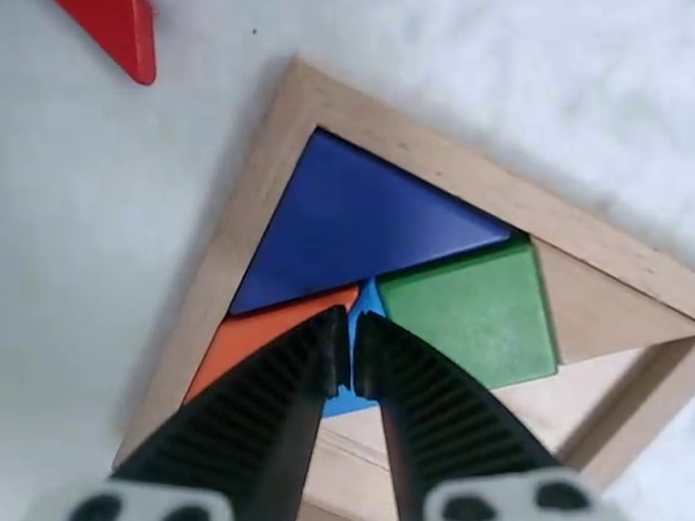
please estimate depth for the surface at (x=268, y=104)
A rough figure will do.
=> 13 cm
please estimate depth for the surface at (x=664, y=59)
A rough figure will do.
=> 12 cm
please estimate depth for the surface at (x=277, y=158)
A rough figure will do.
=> 12 cm
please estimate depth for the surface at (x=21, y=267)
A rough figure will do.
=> 15 cm
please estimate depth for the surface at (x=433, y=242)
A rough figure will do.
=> 13 cm
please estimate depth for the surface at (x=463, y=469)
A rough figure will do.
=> 8 cm
